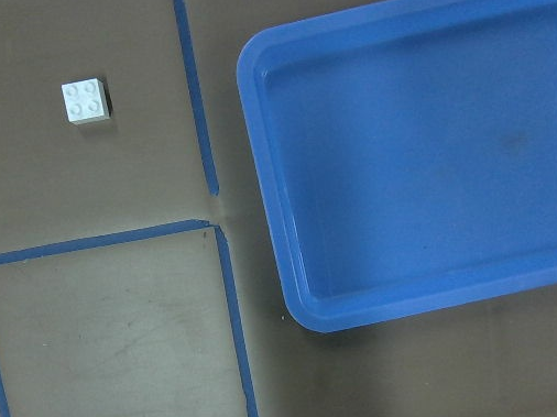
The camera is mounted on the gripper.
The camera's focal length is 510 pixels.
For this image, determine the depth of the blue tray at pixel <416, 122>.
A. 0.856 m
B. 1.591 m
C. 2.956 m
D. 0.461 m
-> D.
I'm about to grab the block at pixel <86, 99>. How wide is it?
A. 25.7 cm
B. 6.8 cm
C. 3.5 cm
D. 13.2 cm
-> C.
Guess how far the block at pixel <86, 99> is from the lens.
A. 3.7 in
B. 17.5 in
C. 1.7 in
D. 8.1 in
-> B.
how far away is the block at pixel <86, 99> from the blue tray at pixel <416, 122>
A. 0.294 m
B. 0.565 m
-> A.
